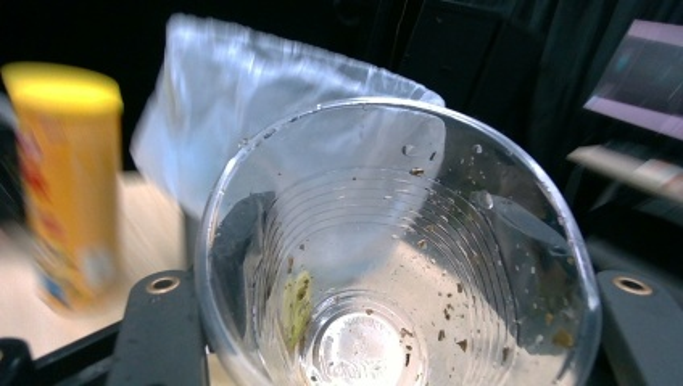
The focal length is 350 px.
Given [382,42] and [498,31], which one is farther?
[382,42]

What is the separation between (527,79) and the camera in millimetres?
1935

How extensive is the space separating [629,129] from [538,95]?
47.7 centimetres

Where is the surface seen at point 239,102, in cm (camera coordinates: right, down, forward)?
(-6.1, -5.4, 20.9)

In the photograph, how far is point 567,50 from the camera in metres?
1.786

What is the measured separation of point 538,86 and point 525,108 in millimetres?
134

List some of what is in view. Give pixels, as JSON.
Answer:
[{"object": "cup", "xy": [395, 250]}]

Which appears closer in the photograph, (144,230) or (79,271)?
(79,271)

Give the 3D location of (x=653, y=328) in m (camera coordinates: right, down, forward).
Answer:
(0.052, 0.023, 0.058)

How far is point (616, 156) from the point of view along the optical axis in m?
1.414

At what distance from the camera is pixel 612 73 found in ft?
5.225

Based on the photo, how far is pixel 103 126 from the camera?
282mm

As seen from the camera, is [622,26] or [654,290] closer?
[654,290]

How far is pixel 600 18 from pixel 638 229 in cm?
134.5

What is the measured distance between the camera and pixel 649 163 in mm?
1391

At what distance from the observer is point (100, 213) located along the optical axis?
1.010 feet

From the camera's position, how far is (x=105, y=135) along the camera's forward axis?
286mm

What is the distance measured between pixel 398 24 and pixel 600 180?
4.255 feet
